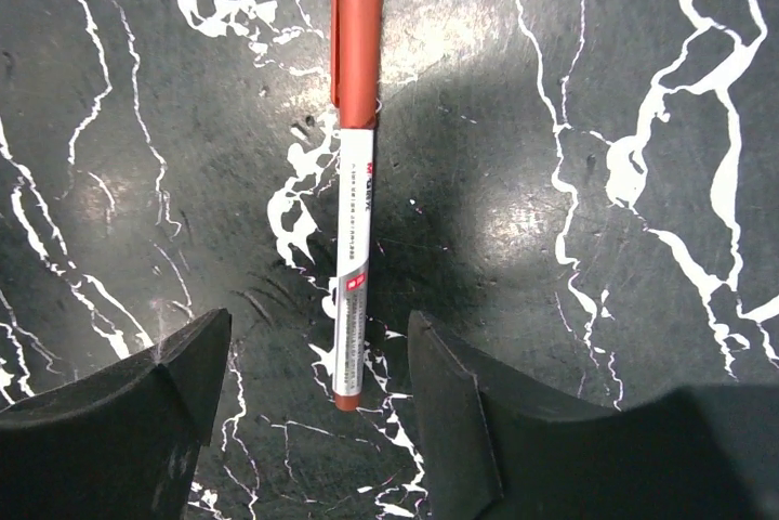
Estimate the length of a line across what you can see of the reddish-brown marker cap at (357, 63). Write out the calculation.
Physical span ≈ 1.4 cm
Edges: (331, 62), (378, 65)
Apparent span = √((378 - 331)² + (65 - 62)²) = 47 px
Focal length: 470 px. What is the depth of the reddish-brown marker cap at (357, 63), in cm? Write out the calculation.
Distance from the camera = focal length × physical span / apparent span = 470 × 1.4 / 47 = 14.0 cm
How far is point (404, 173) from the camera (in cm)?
15.1
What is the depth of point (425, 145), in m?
0.147
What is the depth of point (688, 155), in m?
0.136
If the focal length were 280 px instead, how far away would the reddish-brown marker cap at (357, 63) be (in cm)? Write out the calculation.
Distance from the camera = focal length × physical span / apparent span = 280 × 1.4 / 47 = 8.3 cm
